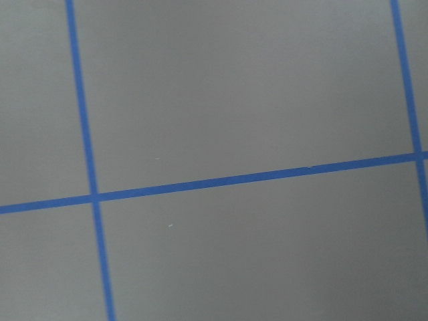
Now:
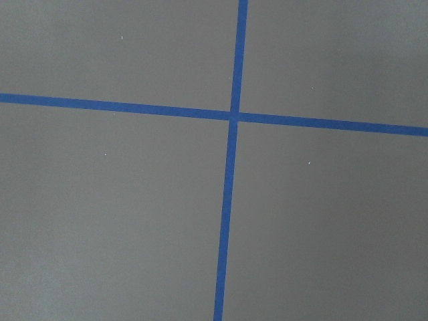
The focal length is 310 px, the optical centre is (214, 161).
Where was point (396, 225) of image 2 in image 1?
[266, 267]
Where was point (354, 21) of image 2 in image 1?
[183, 92]
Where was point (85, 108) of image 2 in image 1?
out of view
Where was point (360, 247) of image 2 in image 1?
[236, 295]
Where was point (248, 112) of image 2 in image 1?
[107, 192]
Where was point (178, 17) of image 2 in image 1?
[29, 123]
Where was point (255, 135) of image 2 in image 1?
[117, 211]
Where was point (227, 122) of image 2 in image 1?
[90, 204]
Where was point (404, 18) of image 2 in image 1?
[228, 80]
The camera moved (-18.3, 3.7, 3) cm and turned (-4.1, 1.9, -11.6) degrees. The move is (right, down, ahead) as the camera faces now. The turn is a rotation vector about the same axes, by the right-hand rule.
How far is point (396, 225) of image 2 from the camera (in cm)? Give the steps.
Match in image 1: (266, 267)
Lens distortion: small
Without the rotation = (266, 267) rotated by (4.1, -1.9, 11.6) degrees = (235, 250)
Shift in x = 235 − 396 = -161 px
Pixels from centre = 235 − 214 = 21 px
Depth = (focal length × move right − pixels from centre × move ahead) ÷ shift = (310 × (-18.3) − 21 × 3) ÷ (-161) = (-5673 − 63) ÷ (-161) = -5736 ÷ (-161) = 35.6 cm
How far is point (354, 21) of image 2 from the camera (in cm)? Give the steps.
Match in image 1: (183, 92)
Lens distortion: small
Without the rotation = (183, 92) rotated by (4.1, -1.9, 11.6) degrees = (189, 62)
Shift in x = 189 − 354 = -165 px
Pixels from centre = 189 − 214 = -25 px
Depth = (focal length × move right − pixels from centre × move ahead) ÷ shift = (310 × (-18.3) − (-25) × 3) ÷ (-165) = (-5673 − (-75)) ÷ (-165) = -5598 ÷ (-165) = 33.9 cm
